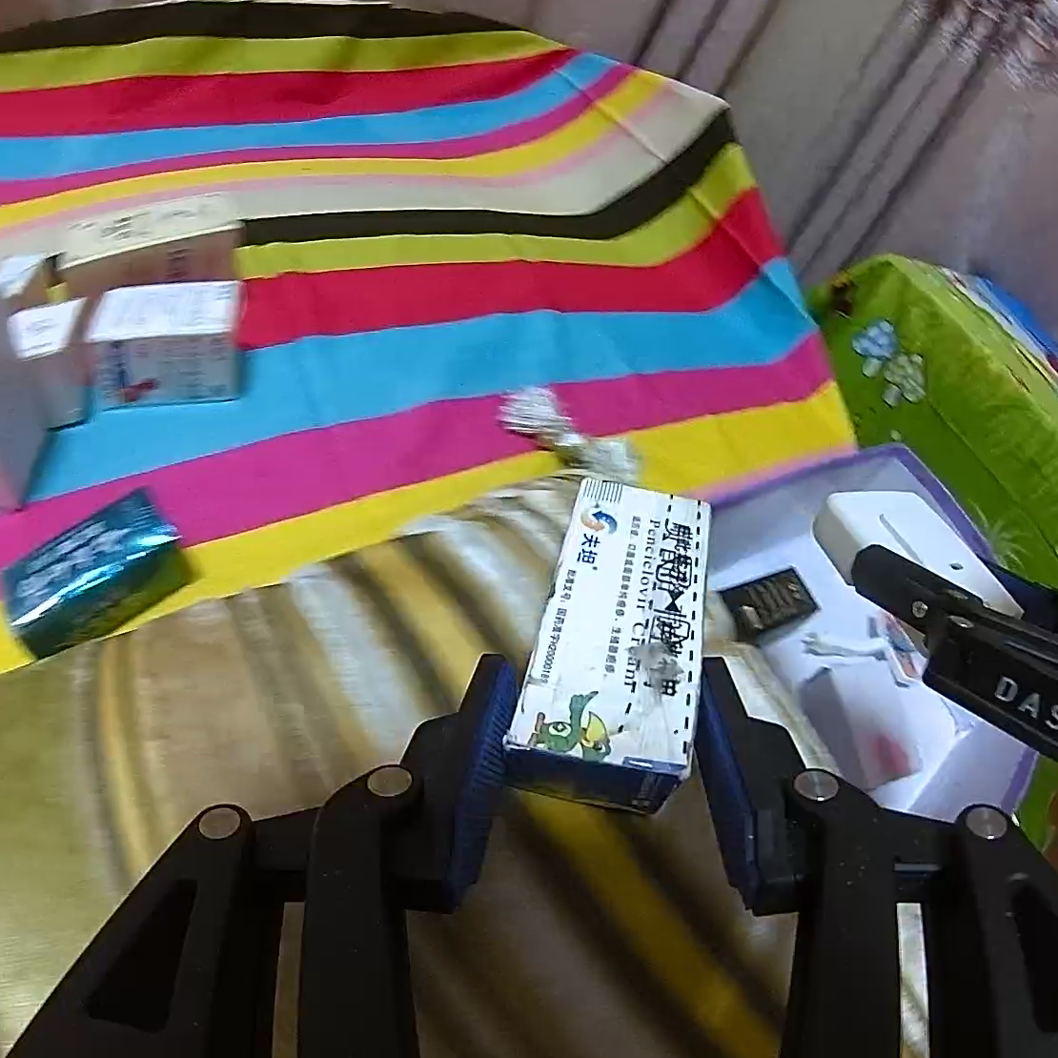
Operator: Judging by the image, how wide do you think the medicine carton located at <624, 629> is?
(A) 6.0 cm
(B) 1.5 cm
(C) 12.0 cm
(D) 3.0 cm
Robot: (D) 3.0 cm
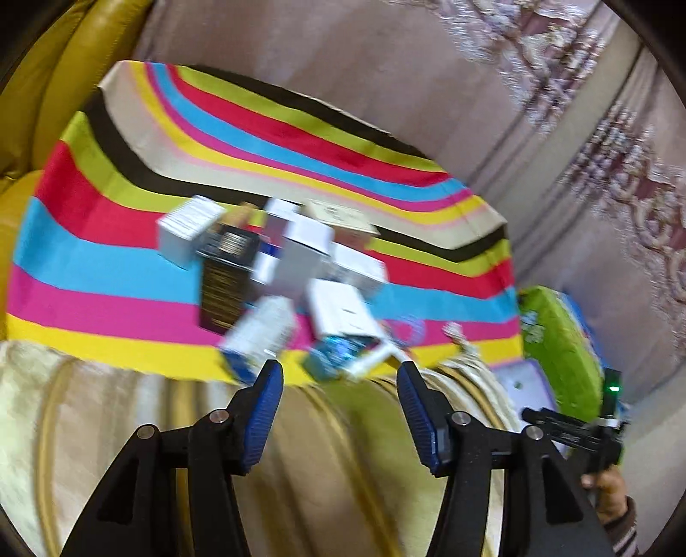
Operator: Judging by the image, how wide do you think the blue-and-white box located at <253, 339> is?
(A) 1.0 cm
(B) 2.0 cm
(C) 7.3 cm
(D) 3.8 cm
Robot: (D) 3.8 cm
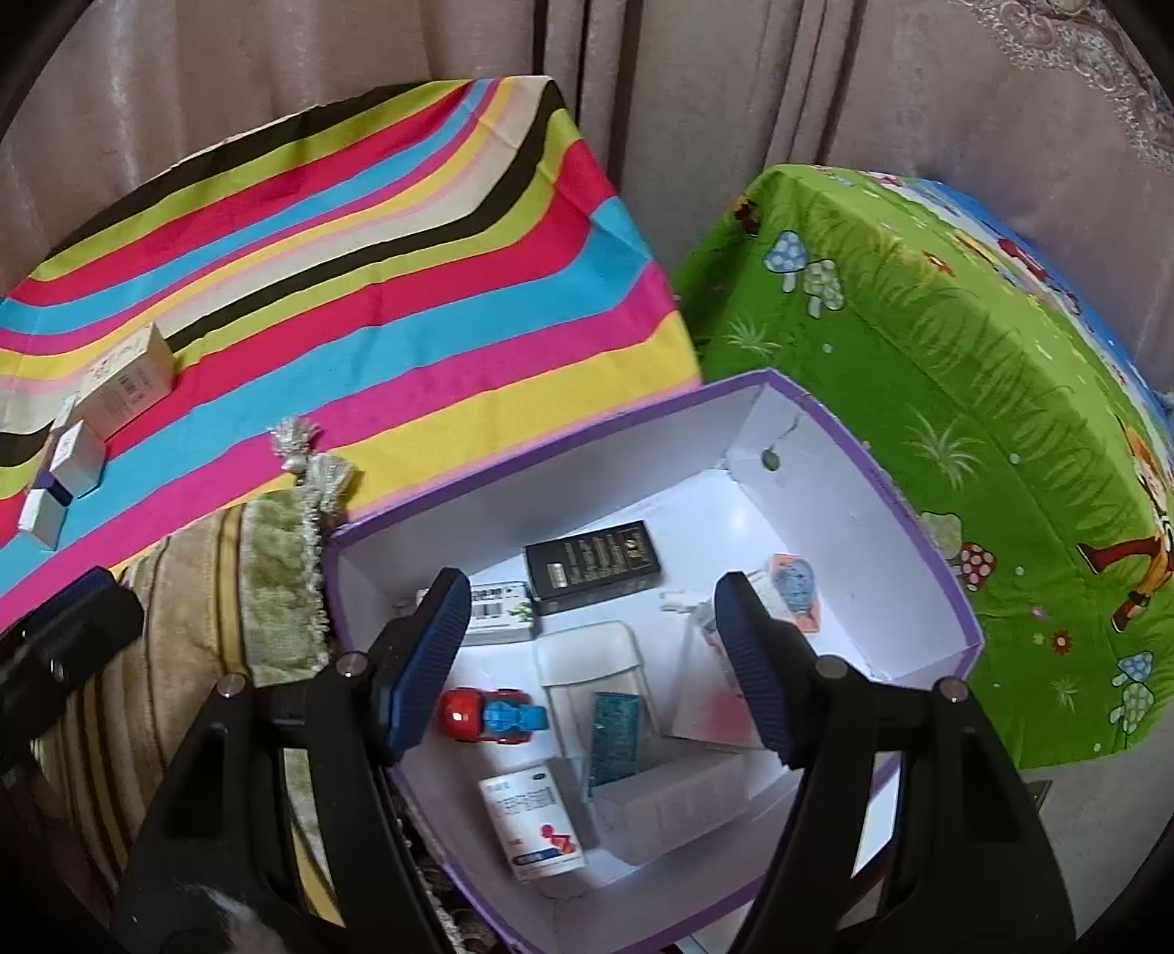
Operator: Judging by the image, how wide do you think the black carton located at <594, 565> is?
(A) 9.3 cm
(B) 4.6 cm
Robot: (B) 4.6 cm
